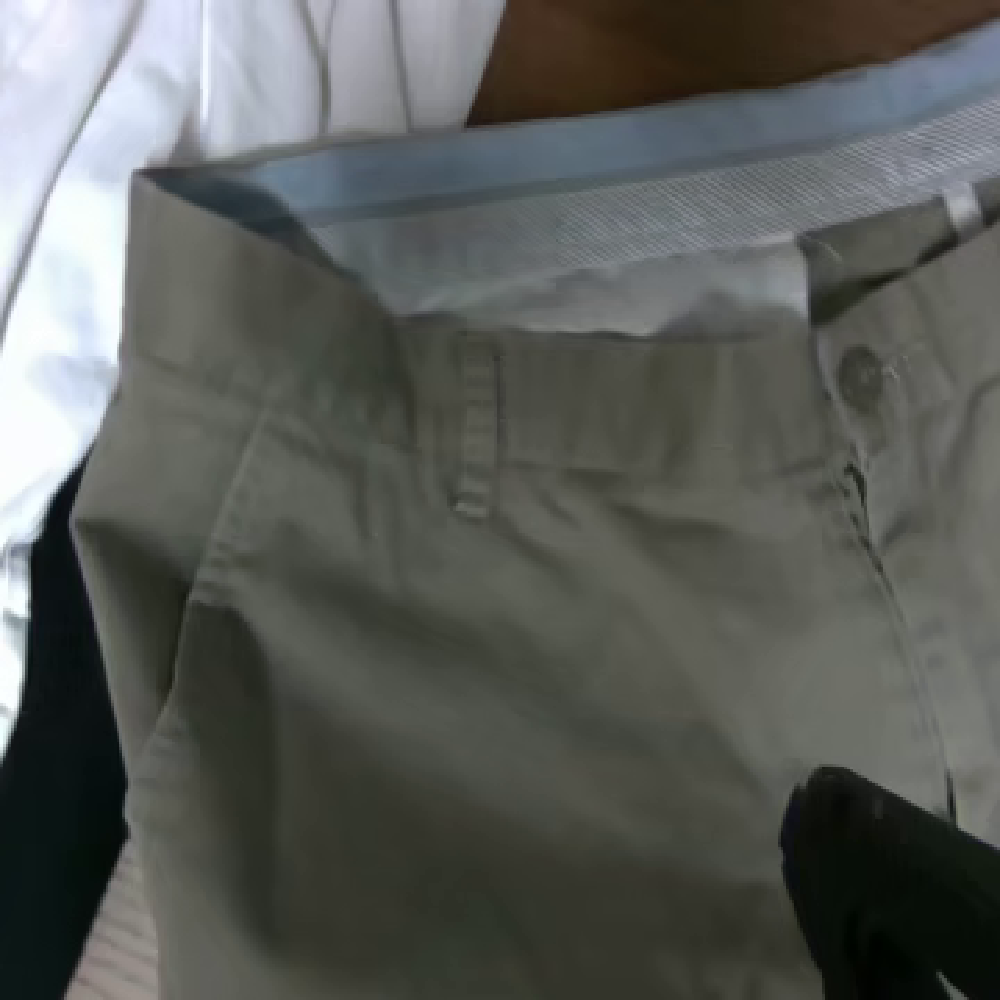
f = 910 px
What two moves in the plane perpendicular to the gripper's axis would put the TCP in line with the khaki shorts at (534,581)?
42 millimeters right; 58 millimeters down
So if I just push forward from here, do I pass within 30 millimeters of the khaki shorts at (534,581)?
No
